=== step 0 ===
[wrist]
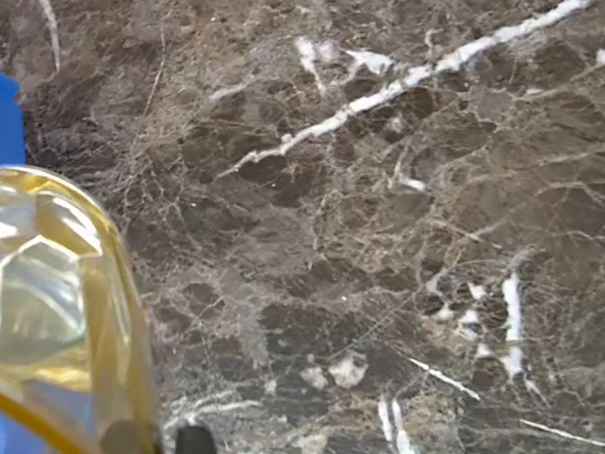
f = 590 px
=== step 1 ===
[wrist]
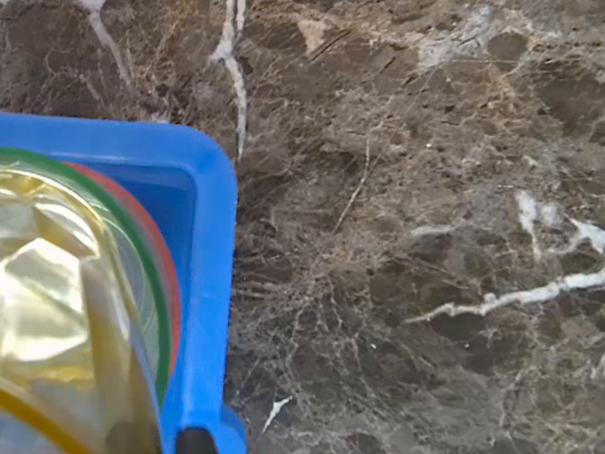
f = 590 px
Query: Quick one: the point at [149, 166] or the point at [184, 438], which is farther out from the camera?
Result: the point at [149, 166]
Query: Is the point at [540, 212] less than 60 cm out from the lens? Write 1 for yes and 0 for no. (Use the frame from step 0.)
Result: 1
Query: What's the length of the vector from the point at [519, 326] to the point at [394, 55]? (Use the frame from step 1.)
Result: 12.0 cm
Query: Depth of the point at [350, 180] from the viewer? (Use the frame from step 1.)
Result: 27.7 cm
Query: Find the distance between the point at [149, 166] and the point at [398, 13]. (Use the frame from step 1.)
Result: 15.8 cm
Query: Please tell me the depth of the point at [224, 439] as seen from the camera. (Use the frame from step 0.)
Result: 28.6 cm
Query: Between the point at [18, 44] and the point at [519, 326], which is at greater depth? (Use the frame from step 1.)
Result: the point at [519, 326]
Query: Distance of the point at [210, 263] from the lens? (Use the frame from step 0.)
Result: 28.3 cm
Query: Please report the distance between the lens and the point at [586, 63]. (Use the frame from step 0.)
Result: 28.6 cm
